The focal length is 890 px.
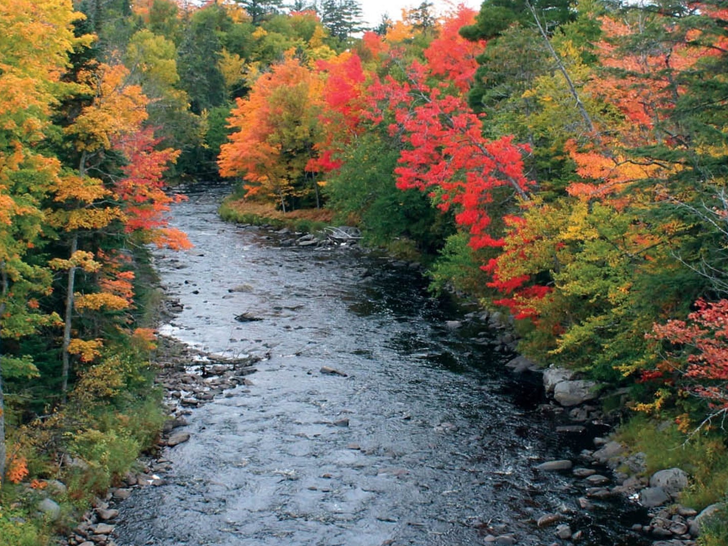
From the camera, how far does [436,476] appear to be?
21.3 m

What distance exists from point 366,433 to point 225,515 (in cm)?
536

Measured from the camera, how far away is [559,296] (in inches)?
1106

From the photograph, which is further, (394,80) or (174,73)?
(174,73)

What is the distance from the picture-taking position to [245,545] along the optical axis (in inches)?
722

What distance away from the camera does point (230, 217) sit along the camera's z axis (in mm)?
62300

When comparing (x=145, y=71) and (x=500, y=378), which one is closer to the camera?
(x=500, y=378)

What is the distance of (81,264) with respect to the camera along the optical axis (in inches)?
874

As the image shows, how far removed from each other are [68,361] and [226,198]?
46.3 metres

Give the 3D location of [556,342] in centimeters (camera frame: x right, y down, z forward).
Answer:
(644, 232, 2931)

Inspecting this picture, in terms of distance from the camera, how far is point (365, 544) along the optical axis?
18.2 metres

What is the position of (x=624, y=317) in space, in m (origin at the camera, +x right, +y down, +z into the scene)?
(7.13, 1.21, 23.95)

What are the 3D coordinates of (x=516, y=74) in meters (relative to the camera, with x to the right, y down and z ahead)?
(6.13, -7.94, 35.12)

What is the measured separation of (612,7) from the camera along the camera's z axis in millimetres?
35659

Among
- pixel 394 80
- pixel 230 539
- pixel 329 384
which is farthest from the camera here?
pixel 394 80

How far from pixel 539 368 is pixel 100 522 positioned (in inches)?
606

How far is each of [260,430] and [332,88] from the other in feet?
116

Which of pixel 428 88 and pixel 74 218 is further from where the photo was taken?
pixel 428 88

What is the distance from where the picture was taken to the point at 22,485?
20.2 metres

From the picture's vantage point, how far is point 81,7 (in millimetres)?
80216

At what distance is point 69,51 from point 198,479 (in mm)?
11280

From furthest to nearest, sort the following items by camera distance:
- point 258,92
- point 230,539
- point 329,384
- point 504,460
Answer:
point 258,92, point 329,384, point 504,460, point 230,539

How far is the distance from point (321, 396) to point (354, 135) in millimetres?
29726
